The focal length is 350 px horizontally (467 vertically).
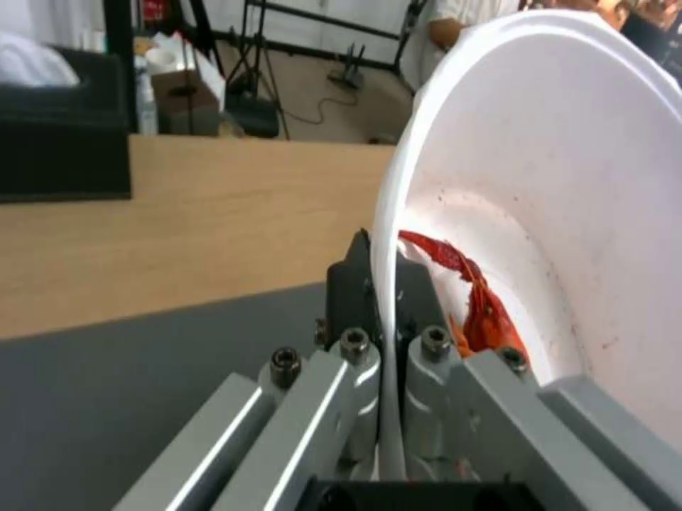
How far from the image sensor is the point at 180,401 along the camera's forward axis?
0.347 meters

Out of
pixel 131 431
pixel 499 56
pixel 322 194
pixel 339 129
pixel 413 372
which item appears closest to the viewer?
pixel 413 372

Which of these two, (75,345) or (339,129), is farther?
(339,129)

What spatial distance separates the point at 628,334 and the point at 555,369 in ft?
0.139

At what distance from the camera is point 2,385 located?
11.98 inches

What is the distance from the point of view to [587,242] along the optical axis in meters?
0.213

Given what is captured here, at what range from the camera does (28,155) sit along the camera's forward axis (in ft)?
1.244

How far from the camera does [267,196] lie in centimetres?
56.2

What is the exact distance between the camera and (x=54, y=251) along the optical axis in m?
0.390

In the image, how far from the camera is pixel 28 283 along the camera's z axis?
362 millimetres

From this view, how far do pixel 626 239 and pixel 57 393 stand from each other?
458 mm

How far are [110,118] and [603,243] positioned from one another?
489 mm

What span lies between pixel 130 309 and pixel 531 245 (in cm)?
39.7

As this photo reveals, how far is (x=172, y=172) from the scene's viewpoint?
52.3 centimetres

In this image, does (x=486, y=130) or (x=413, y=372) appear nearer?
(x=413, y=372)

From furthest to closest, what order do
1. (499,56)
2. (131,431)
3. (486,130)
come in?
(131,431), (486,130), (499,56)

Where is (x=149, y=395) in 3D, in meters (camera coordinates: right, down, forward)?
(-0.191, 0.104, 0.341)

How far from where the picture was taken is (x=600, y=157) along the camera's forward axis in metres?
0.196

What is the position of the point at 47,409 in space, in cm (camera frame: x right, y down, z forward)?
(-26.4, 10.4, 30.7)

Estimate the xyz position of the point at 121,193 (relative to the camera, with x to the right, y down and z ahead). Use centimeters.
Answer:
(-29.2, -6.3, 45.3)

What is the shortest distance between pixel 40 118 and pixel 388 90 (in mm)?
3161

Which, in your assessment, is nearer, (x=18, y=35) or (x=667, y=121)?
(x=667, y=121)

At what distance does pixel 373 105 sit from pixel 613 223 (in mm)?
2910
